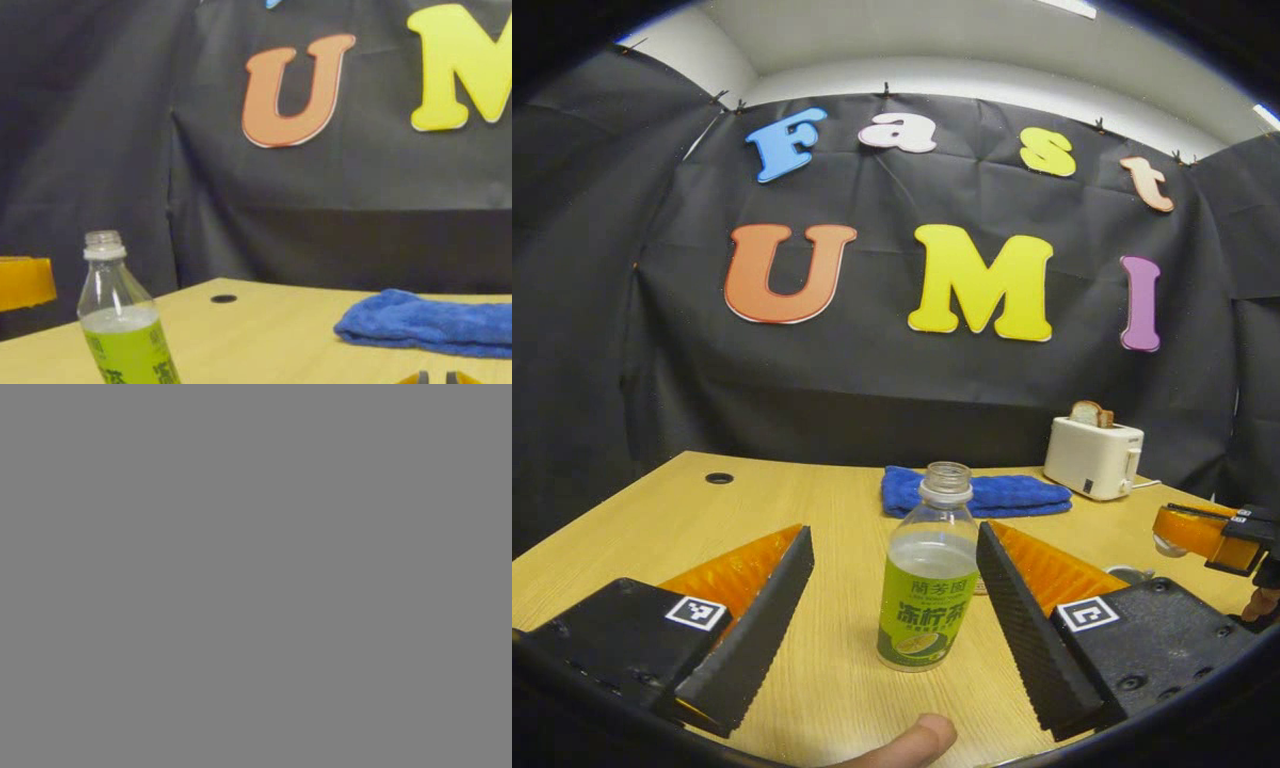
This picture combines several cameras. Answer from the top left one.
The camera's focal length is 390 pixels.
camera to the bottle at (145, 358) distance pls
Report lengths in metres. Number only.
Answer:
0.241
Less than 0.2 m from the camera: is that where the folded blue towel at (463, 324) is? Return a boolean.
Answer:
False
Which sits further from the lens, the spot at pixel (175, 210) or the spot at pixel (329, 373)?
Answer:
spot at pixel (175, 210)
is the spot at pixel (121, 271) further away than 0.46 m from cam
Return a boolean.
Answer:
False
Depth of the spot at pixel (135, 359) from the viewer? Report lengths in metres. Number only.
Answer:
0.236
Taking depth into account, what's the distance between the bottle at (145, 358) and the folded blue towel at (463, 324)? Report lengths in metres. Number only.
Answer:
0.378
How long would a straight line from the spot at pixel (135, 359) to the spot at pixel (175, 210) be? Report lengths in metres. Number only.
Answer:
0.927
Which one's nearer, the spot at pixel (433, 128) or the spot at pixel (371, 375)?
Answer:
spot at pixel (371, 375)
